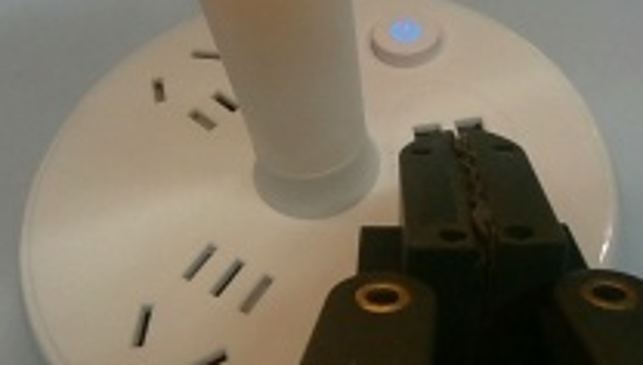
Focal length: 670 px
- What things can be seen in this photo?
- A white round base with slots, a pale upright column, a round button and a dark gripper are in view.
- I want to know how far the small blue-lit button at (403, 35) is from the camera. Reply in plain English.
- Approximately 14.9 centimeters.
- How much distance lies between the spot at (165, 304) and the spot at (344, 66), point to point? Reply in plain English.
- Looks like 5.1 centimeters.
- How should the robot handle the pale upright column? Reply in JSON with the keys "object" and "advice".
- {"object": "pale upright column", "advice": "Approach slowly and avoid knocking or pushing it sideways."}
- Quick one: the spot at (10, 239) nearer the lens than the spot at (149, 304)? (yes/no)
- no
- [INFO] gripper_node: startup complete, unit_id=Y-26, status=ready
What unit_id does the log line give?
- The log line gives the unit_id as Y-26.
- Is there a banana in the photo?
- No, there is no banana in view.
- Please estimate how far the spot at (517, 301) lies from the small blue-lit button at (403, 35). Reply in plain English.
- They're about 8.5 centimeters apart.
